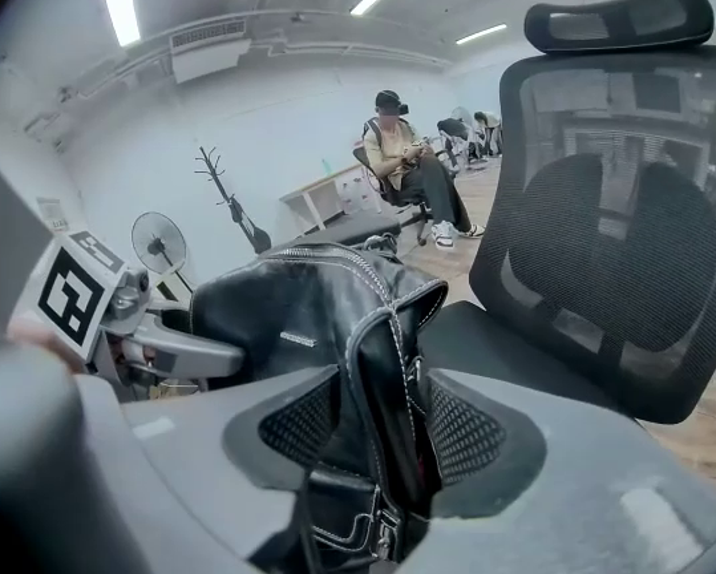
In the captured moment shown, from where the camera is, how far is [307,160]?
104.26 inches

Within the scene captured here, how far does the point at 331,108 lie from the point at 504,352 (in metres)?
3.754

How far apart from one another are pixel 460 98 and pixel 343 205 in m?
4.028

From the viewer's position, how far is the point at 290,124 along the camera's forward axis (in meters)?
2.353

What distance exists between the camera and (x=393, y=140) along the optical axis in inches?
50.49

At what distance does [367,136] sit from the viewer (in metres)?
1.325

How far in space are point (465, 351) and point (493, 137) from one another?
14.827ft

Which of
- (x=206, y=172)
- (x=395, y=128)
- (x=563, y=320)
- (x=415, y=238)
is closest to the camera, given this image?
(x=563, y=320)

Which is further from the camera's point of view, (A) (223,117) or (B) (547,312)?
(A) (223,117)

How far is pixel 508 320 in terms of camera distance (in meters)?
0.350

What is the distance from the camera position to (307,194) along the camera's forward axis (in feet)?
6.817

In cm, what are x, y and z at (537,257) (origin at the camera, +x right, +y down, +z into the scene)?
(30.7, -4.9, 26.4)

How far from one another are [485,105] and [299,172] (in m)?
4.054

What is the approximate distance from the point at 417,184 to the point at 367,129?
25.31 inches

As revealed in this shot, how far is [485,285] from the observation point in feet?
1.263

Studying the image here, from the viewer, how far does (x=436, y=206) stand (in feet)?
3.592

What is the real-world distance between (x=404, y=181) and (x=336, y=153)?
210.7cm

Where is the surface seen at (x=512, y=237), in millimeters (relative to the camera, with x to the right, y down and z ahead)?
(282, -90, 298)

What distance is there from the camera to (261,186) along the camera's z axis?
2.460 meters

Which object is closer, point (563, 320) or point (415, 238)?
point (563, 320)

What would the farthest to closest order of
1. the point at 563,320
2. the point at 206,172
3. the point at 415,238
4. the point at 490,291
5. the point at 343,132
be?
the point at 343,132 → the point at 206,172 → the point at 415,238 → the point at 490,291 → the point at 563,320

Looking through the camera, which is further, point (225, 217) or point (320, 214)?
point (320, 214)

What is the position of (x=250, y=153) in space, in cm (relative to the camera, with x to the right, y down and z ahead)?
(-148.5, -174.4, 224.1)
